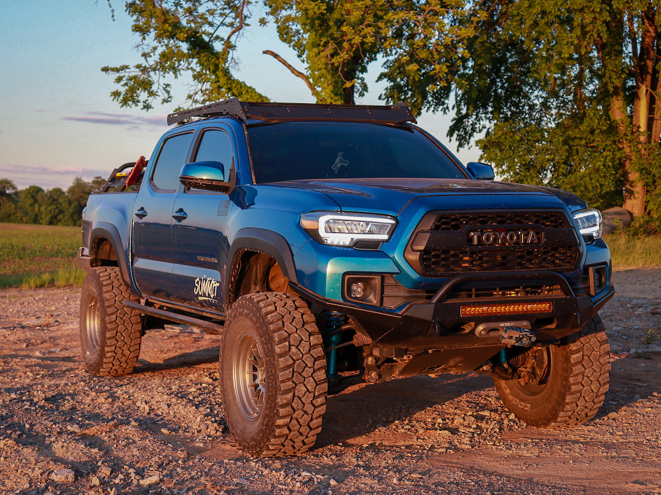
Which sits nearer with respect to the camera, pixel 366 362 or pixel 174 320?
pixel 366 362

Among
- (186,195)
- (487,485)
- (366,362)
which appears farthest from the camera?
(186,195)

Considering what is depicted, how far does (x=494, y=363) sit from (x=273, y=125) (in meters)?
2.35

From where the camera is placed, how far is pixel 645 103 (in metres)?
22.9

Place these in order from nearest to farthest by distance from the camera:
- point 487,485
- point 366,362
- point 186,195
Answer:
point 487,485, point 366,362, point 186,195

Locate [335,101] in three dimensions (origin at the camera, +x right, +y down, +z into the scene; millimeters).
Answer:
(162, -4434, 23034)

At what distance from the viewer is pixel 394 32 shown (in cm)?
2378

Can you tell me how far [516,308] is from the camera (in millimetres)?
4205

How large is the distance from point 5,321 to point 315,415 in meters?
8.53

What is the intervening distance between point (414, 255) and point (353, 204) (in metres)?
0.47

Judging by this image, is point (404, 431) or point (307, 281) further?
point (404, 431)

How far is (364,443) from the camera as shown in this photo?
4.96m

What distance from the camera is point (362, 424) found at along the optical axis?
545cm

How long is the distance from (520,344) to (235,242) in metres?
1.89

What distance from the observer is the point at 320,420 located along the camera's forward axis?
444 centimetres

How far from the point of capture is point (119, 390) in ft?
20.9

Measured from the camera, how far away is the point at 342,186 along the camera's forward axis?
4.63 meters

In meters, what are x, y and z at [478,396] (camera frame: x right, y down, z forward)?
(1.23, 1.24, 6.34)

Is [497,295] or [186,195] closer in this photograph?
[497,295]

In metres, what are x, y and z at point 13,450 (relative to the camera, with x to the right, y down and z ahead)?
(-1.93, 1.24, 4.60)

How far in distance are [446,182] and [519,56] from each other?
22.0 meters

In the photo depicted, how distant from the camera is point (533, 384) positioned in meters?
5.37

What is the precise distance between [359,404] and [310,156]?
2.01 meters
